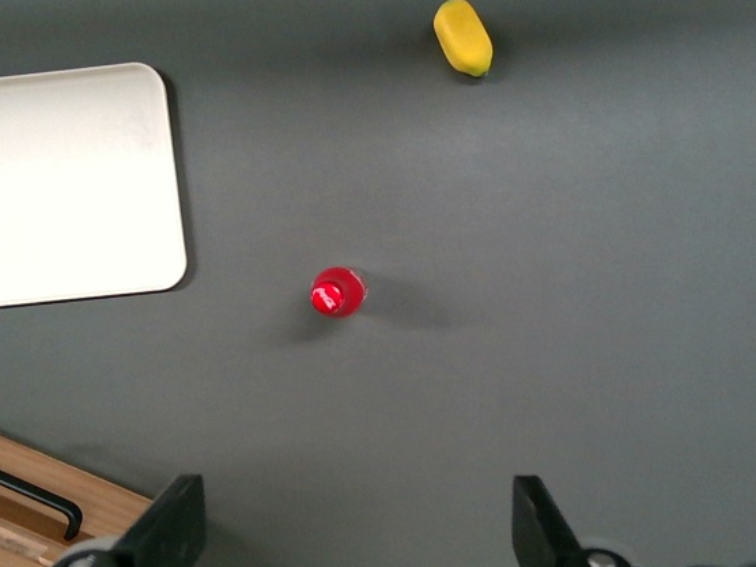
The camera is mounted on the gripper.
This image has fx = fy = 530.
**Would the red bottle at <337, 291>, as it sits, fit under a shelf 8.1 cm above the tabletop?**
no

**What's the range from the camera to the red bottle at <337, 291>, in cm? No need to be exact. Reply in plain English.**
The range from the camera to the red bottle at <337, 291> is 48 cm.

